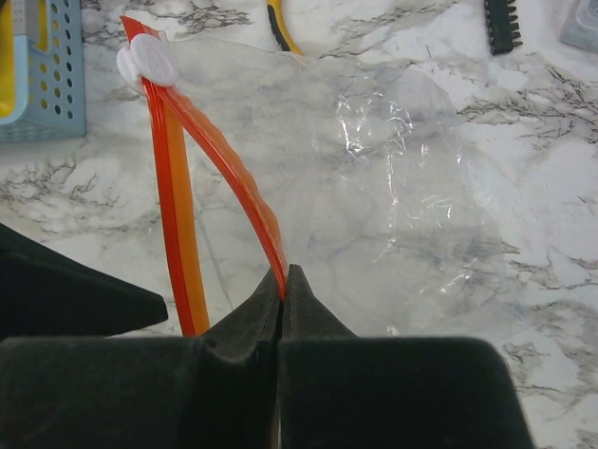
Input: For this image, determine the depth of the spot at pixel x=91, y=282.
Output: roughly 154 mm
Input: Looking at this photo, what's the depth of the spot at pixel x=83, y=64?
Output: roughly 359 mm
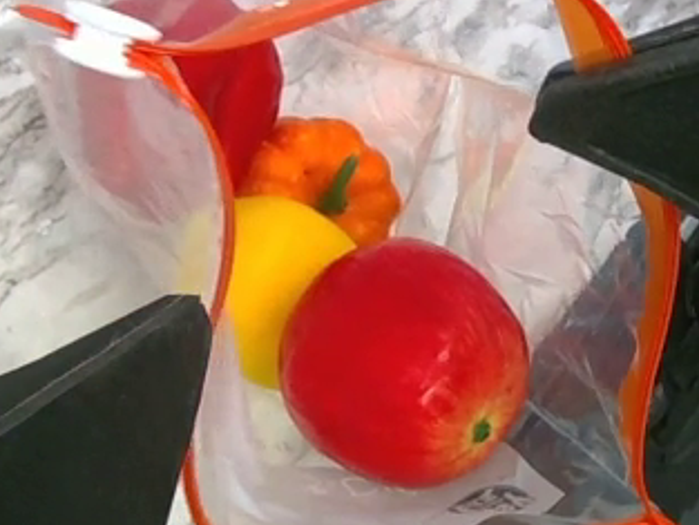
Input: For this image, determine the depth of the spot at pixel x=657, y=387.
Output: roughly 511 mm
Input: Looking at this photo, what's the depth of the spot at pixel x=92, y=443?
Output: roughly 115 mm
